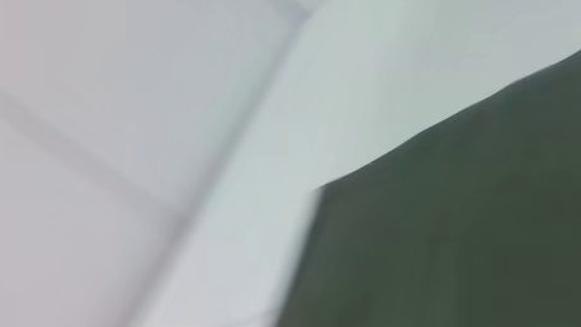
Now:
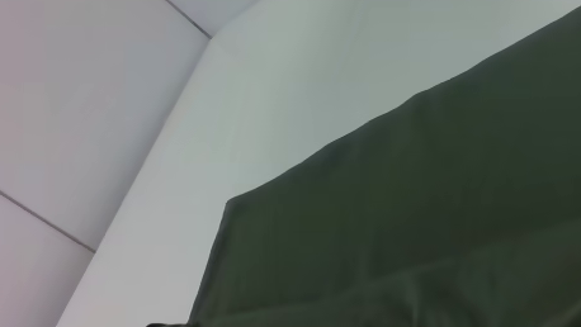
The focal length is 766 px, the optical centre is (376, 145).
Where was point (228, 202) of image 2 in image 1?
[321, 188]
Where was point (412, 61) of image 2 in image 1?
[506, 54]
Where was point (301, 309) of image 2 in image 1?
[393, 298]
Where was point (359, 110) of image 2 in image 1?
[451, 102]
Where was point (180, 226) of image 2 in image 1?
[273, 207]
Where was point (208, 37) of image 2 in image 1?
[299, 20]
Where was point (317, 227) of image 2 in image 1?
[408, 217]
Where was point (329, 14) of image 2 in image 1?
[420, 2]
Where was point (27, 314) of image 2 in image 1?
[128, 284]
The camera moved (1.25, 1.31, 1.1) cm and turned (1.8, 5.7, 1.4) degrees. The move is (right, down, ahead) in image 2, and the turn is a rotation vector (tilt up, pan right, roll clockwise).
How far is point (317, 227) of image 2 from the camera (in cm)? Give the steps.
Same point in image 1: (408, 217)
Lens distortion: small
Without the rotation = (408, 217) rotated by (-1.8, -5.7, -1.4) degrees = (334, 242)
Disparity in x = 334 − 317 = 17 px
Pixels from centre = 334 − 376 = -42 px
Depth = (focal length × move right − pixels from centre × move ahead) ÷ disparity = (766 × 1.25 − (-42) × 1.1) ÷ 17 = (957.5 − (-46.2)) ÷ 17 = 1003.7 ÷ 17 = 59.0 cm
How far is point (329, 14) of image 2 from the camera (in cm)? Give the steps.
Same point in image 1: (420, 2)
Lens distortion: small
Without the rotation = (420, 2) rotated by (-1.8, -5.7, -1.4) degrees = (341, 27)
Disparity in y = 27 − 14 = 13 px
Pixels from centre = 27 − 145 = -118 px
Depth = (focal length × move down − pixels from centre × move ahead) ÷ disparity = (766 × 1.31 − (-118) × 1.1) ÷ 13 = (1003.46 − (-129.8)) ÷ 13 = 1133.26 ÷ 13 = 87.2 cm
